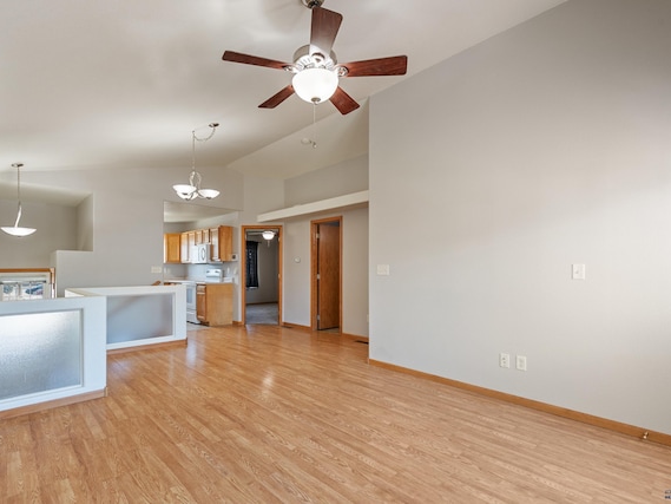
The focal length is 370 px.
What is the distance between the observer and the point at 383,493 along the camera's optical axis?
193 cm

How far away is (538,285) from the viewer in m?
3.16

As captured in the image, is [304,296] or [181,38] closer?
[181,38]

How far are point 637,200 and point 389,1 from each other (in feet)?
7.50

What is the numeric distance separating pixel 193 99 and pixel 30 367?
9.11 feet

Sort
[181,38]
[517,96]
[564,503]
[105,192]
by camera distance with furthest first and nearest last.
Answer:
1. [105,192]
2. [517,96]
3. [181,38]
4. [564,503]

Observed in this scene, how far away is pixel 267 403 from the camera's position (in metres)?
3.14

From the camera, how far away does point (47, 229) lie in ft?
22.4

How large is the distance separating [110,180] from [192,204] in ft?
4.69

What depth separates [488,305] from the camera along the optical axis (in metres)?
3.45

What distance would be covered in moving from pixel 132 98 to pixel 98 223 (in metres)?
3.20

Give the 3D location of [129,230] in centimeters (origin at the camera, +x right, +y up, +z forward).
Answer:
(-342, 35, 590)

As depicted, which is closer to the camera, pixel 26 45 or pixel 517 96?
pixel 26 45

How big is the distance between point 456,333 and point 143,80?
363cm

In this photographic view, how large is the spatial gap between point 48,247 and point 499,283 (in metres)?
7.86

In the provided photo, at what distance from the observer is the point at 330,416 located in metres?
2.90

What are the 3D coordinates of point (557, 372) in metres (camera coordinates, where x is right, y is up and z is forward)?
(1.79, -0.98, 3.06)

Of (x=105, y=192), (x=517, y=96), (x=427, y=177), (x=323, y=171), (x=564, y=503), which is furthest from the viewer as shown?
(x=323, y=171)

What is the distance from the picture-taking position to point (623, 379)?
2.76 m

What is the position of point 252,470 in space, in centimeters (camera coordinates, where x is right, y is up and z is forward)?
(-48, -127, 212)

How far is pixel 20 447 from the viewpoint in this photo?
2.31 m

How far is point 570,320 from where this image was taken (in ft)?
9.85

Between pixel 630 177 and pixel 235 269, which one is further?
pixel 235 269
